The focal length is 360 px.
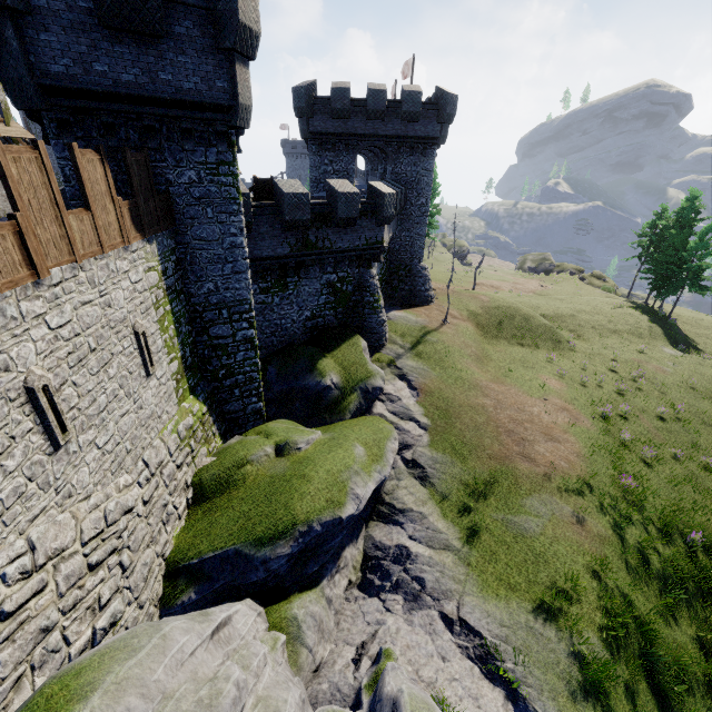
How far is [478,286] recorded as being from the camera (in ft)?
156

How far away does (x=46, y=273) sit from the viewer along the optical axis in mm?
6551

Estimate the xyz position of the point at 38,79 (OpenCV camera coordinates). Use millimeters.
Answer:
(-7639, -6649, 8562)

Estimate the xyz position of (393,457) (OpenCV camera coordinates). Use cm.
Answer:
(168, 459, 1605)

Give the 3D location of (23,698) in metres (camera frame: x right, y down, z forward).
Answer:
(-5.26, 5.42, 5.64)

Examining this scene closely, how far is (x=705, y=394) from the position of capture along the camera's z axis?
82.5ft

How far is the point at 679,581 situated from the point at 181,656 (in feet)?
54.2

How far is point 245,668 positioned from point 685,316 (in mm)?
57691

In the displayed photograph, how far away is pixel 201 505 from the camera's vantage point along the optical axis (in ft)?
39.0

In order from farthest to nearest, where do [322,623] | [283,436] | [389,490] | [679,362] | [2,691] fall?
[679,362] → [389,490] → [283,436] → [322,623] → [2,691]

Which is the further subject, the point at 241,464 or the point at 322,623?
the point at 241,464

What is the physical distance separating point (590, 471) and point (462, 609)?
9.25 m

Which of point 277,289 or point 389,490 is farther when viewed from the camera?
point 277,289

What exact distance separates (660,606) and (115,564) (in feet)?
54.1

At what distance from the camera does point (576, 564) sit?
38.5 ft

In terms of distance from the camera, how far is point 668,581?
499 inches

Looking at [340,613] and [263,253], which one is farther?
[263,253]

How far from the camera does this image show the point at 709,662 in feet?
35.2

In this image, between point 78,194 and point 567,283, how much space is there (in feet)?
198

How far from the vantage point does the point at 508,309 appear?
32000mm

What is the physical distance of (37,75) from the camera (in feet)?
28.1

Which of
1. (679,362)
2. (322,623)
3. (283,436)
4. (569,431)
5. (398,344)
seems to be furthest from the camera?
(679,362)

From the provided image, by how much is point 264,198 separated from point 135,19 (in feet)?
31.8
